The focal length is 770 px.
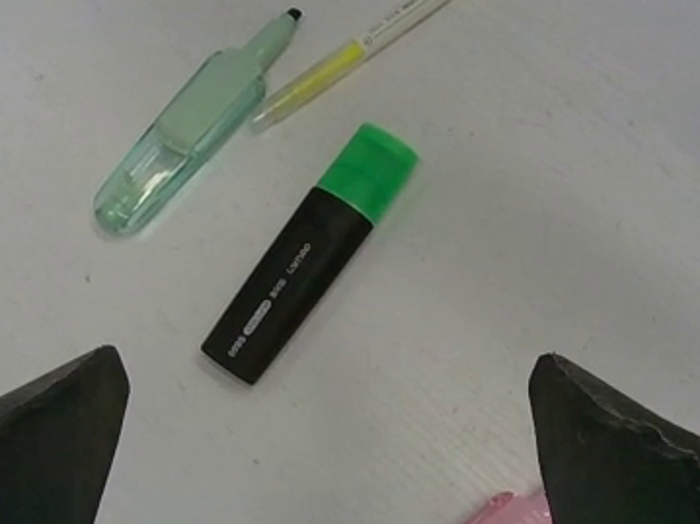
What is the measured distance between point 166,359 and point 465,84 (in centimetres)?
15.8

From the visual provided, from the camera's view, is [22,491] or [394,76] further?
[394,76]

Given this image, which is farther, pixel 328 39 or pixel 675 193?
pixel 328 39

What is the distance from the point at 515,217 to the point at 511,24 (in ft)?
0.282

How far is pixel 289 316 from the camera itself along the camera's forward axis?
0.269 metres

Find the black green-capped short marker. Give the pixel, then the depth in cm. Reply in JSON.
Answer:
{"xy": [309, 258], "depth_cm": 27.3}

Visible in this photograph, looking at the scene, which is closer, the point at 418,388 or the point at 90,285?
the point at 418,388

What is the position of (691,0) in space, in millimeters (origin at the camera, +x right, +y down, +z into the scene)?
(140, -107, 314)

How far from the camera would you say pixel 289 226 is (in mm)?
281

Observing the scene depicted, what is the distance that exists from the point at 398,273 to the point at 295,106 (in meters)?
0.081

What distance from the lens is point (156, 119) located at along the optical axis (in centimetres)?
31.3

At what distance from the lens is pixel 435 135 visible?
0.302 m

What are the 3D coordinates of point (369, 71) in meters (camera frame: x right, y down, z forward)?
(0.008, -0.078, 0.314)

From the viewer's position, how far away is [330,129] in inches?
12.06

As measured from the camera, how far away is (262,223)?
0.969 ft

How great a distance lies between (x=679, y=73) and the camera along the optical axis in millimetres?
304

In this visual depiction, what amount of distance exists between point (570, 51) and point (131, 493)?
0.239 metres

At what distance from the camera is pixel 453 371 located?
27.1cm
